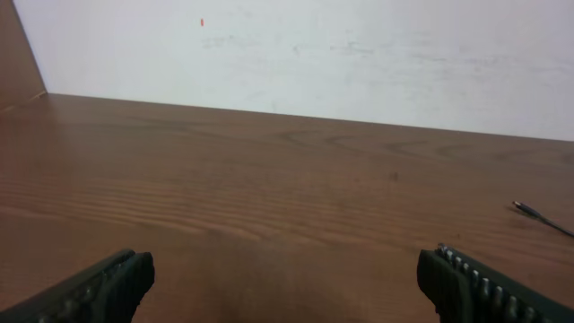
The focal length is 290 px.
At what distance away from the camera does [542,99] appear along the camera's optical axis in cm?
56.1

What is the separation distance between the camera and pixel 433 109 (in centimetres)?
58.7

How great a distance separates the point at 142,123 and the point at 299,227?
389 mm

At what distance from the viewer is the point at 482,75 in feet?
1.796

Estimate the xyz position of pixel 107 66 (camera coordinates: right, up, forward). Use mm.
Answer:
(-375, 196, 591)

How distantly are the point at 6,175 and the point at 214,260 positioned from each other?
33.1cm

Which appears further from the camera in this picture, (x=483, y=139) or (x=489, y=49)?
(x=483, y=139)

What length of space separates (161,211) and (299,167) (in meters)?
0.208

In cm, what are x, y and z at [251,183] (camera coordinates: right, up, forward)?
(-5.5, -3.0, 41.4)

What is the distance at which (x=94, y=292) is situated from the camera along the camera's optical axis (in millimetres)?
69

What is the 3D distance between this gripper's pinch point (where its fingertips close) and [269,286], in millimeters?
199

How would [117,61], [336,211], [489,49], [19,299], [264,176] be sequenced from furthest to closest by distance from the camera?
[117,61]
[489,49]
[264,176]
[336,211]
[19,299]

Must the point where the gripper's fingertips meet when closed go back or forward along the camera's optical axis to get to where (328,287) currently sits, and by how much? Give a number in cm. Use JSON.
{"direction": "forward", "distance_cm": 18.3}

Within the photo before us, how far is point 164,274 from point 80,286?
23.5 cm

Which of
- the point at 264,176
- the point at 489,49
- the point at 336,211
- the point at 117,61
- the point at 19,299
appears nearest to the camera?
the point at 19,299

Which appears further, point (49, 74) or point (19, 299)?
point (49, 74)

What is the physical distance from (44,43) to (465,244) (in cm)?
80.7

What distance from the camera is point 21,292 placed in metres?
0.252

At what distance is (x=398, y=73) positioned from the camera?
556 mm

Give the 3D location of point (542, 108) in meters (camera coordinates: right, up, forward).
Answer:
(0.499, 0.107, 0.570)

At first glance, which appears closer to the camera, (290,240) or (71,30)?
(290,240)

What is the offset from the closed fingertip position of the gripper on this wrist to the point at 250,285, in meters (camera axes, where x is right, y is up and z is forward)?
(-0.036, -0.083, 0.179)

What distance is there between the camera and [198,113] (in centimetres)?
60.6

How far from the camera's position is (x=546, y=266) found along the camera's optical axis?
31.7 centimetres

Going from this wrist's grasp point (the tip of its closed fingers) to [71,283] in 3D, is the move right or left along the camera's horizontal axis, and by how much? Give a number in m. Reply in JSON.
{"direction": "left", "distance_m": 0.052}

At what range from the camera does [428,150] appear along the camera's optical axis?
0.535 m

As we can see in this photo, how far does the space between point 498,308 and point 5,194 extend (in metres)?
0.494
